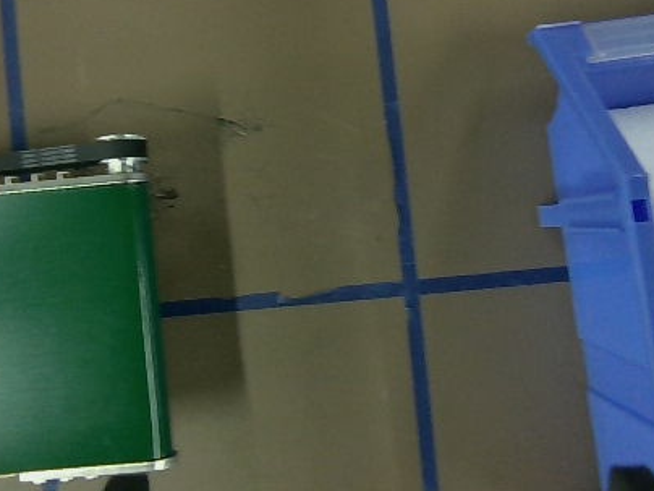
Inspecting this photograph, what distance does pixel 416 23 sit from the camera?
18.30 inches

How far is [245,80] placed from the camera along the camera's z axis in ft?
1.52

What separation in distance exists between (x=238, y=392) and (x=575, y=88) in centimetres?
26.6

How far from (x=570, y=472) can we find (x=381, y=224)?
194mm

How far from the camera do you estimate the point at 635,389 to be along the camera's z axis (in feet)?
1.29

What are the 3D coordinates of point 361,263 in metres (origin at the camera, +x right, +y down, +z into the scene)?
(0.022, 0.011, 0.469)

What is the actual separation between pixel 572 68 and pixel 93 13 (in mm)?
290

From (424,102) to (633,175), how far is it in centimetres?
15.8

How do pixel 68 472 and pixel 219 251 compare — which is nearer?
pixel 68 472

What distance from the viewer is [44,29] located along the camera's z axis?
0.46 metres

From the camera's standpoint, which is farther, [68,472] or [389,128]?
[389,128]

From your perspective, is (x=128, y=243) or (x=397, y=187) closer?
(x=128, y=243)

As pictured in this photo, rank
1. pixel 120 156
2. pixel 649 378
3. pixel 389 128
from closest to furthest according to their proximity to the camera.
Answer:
pixel 649 378
pixel 120 156
pixel 389 128

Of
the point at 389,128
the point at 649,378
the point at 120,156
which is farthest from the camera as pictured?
the point at 389,128

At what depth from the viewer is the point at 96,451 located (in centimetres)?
40.4

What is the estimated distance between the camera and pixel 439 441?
47.3 cm

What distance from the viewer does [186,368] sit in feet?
1.54

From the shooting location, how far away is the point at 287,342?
1.540 feet

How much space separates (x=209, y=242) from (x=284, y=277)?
51mm

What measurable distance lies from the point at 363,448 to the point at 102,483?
0.16 metres

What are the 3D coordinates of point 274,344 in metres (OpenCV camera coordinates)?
(-0.033, 0.061, 0.469)

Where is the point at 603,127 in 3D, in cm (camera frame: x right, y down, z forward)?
(13.6, -5.8, 36.7)

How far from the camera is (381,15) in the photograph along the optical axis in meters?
0.46
